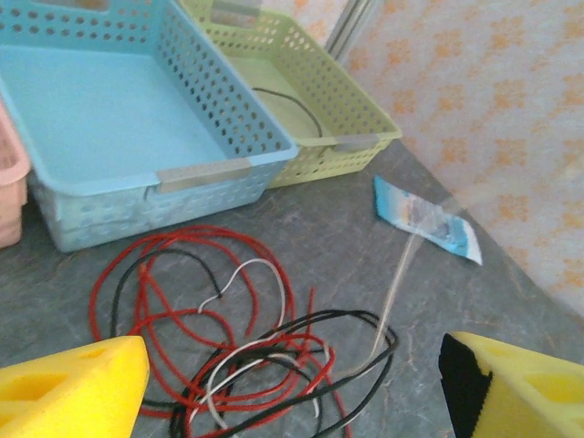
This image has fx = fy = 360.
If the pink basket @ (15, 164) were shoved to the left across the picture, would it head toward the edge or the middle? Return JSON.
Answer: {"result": "the edge"}
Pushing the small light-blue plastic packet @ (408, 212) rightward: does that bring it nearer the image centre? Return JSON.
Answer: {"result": "no"}
